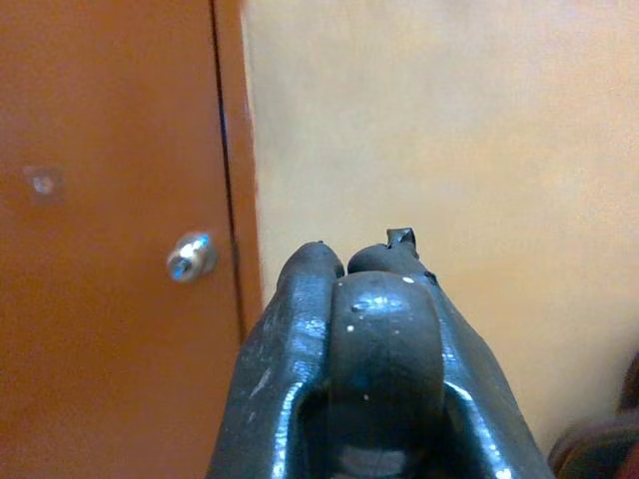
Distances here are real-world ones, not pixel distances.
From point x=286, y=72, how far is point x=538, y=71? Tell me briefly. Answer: Somewhere around 33.5 cm.
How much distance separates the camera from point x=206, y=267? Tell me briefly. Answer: Looks like 57.6 cm.
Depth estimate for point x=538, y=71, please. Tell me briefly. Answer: It's roughly 53.2 cm from the lens.
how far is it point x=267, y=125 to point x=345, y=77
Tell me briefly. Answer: Around 12.7 cm, point to point.
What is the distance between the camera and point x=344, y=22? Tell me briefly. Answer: About 53.4 cm.
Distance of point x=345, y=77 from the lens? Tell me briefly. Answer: Roughly 55.3 cm.
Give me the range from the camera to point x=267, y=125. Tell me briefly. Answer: I'd estimate 57.2 cm.
